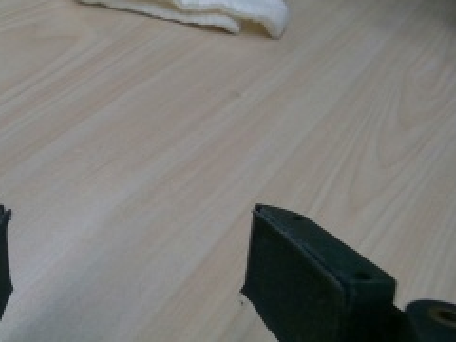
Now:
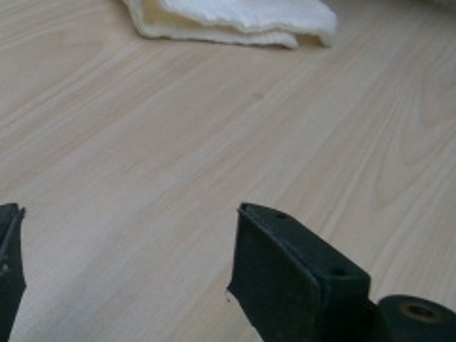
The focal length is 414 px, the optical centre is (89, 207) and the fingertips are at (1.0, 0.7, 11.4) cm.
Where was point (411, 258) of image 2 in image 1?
[383, 262]
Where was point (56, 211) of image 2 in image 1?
[21, 212]
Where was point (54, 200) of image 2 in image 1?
[18, 201]
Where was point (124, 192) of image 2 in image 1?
[92, 194]
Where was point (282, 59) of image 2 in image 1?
[263, 54]
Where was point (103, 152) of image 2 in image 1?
[71, 152]
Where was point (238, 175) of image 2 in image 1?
[210, 177]
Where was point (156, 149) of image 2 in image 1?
[127, 149]
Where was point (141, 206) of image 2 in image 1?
[109, 208]
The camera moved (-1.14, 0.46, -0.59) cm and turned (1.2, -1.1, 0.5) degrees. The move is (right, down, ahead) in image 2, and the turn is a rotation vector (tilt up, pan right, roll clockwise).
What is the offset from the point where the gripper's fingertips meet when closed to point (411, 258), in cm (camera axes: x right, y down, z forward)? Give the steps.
Match in image 1: (383, 262)
Lens distortion: small, but there's too little parallax to triangulate reliably
Depth by eye: about 18.0 cm
Right of the camera: about 14.2 cm
Down from the camera: about 2.2 cm
From the fingertips = (right, down, depth) - fingertips = (14.2, 2.2, 18.0) - (1.0, 0.7, 11.4) = (13.2, 1.5, 6.6) cm
If I closed now, would that point be between the fingertips? no
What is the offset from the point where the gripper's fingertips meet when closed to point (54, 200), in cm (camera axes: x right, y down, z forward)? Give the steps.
Match in image 1: (18, 201)
Lens distortion: small
With the camera's turn undone = (18, 201) rotated by (-1.2, 1.1, -0.5) degrees = (26, 210)
Parallax in x = 26 - 54 = -28 px
Pixels from centre = 26 - 89 = -63 px
Depth = (focal length * move right - pixels from centre * move ahead) / parallax = (414 * (-1.14) - (-63) * (-0.59)) / (-28) = (-471.96 - 37.17) / (-28) = -509.13 / (-28) = 18.2 cm
Right of the camera = (x - centre x) * depth / focal length = (54 - 89) * 18.2 / 414 = -1.5 cm
Down from the camera = (y - centre y) * depth / focal length = (200 - 207) * 18.2 / 414 = -0.3 cm
From the fingertips = (right, down, depth) - fingertips = (-1.5, -0.3, 18.2) - (1.0, 0.7, 11.4) = (-2.5, -1.0, 6.8) cm
If I closed now, would that point be between the fingertips? no
